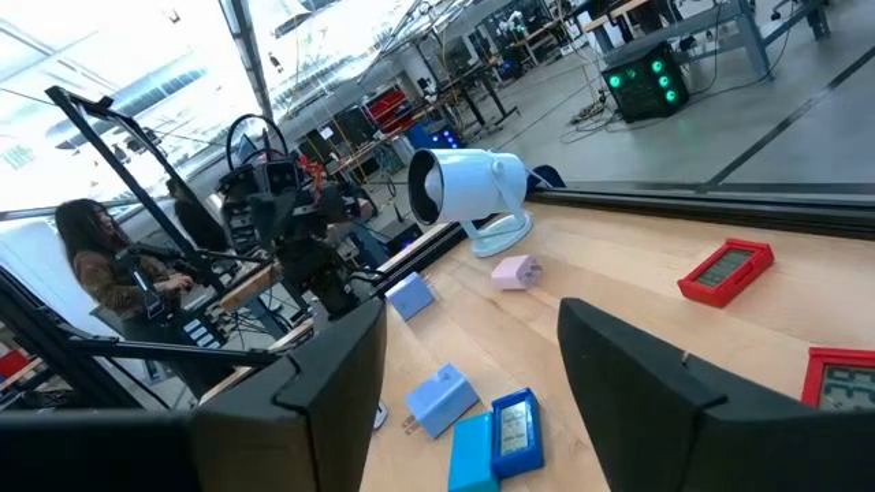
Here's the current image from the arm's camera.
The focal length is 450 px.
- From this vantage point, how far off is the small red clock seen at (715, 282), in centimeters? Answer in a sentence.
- In camera coordinates, the small red clock seen at (715, 282) has a depth of 33.7 centimeters.
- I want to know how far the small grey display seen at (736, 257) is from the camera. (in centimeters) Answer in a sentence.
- From where the picture was taken, the small grey display seen at (736, 257) is about 34.4 centimeters away.
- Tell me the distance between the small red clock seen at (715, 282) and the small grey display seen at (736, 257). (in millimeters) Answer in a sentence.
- distance from the small red clock seen at (715, 282) to the small grey display seen at (736, 257) is roughly 29 millimeters
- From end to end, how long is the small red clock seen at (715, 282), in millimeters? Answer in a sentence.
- Taking its longest dimension, the small red clock seen at (715, 282) measures about 66 millimeters.
